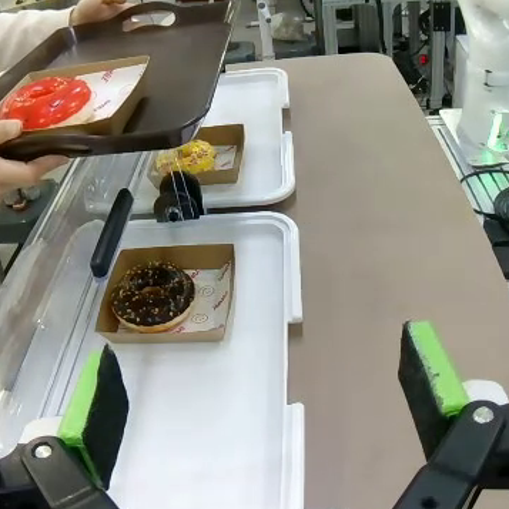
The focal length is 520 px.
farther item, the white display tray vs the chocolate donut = chocolate donut
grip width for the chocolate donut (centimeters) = 9.6
